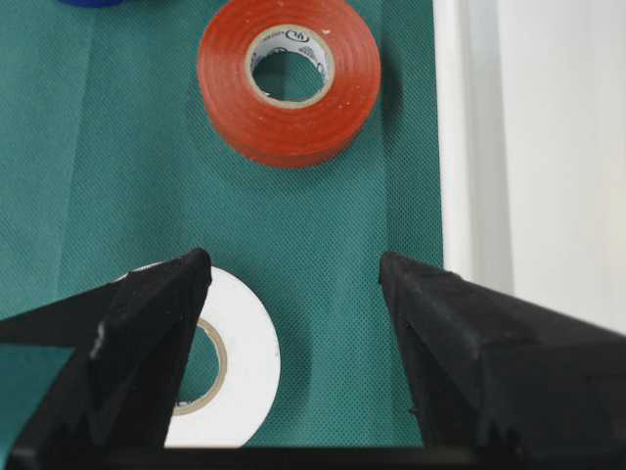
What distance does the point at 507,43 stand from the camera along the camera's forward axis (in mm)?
284

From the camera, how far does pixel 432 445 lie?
0.122m

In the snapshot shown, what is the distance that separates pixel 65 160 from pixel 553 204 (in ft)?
0.671

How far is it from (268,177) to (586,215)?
136mm

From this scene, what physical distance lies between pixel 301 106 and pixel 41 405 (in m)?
0.192

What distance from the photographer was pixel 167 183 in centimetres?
26.0

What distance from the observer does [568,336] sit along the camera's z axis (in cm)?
9.2

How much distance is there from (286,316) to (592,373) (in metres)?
0.179

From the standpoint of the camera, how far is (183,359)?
0.136 metres

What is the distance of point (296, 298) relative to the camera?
256mm

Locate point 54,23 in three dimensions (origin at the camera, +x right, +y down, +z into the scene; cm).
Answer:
(-10.8, -9.3, 26.8)

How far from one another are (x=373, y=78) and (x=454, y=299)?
0.539 ft

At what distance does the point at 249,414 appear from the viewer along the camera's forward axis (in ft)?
0.752

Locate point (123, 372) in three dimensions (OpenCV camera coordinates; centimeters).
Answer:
(-2.9, 2.0, 10.0)

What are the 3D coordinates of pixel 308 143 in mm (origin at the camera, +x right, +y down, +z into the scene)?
(0, -40, 249)

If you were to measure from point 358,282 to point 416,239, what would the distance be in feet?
0.100

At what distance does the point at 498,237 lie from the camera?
0.265 m

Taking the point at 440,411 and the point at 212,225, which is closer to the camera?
the point at 440,411

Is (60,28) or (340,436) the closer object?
(340,436)

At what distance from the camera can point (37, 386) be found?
0.259ft

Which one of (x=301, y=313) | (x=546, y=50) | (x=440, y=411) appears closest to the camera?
(x=440, y=411)

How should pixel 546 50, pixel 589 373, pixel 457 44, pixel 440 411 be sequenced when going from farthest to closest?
pixel 546 50, pixel 457 44, pixel 440 411, pixel 589 373

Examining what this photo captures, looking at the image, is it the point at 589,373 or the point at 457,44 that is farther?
the point at 457,44
